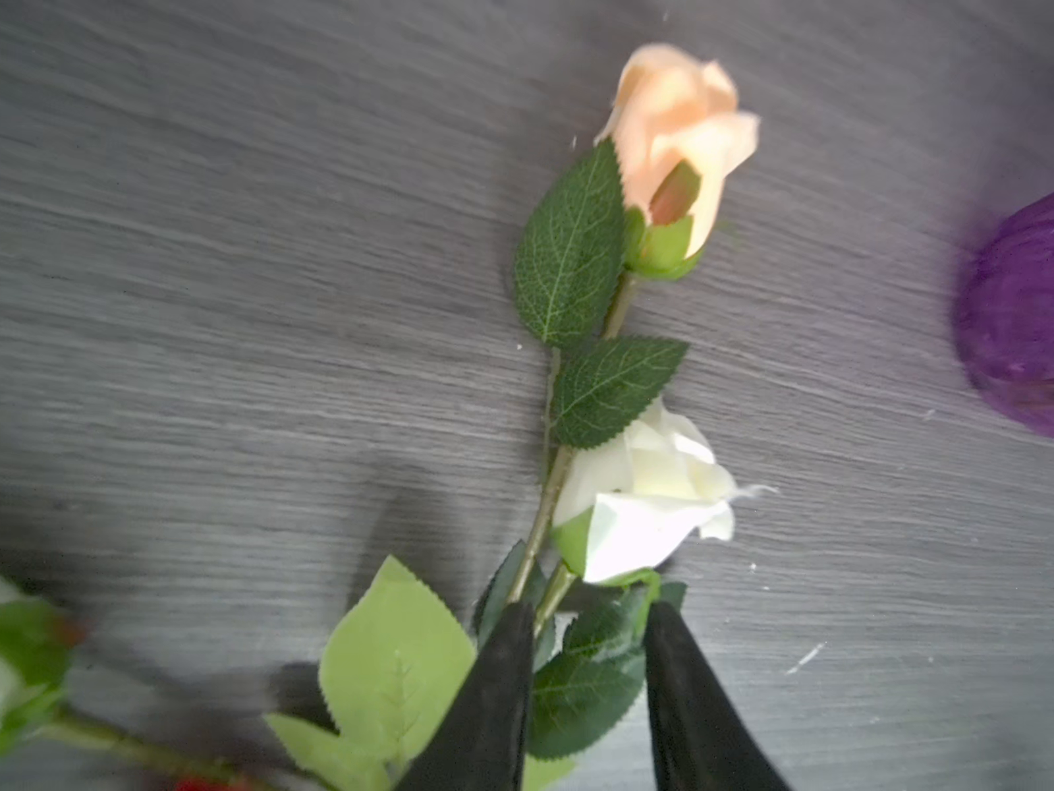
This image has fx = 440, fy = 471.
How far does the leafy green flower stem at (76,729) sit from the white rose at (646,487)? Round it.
Somewhere around 0.16 meters.
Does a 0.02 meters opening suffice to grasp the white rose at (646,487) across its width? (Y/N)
N
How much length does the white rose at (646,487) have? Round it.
close to 0.05 meters
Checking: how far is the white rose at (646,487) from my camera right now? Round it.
It's about 0.12 meters away.
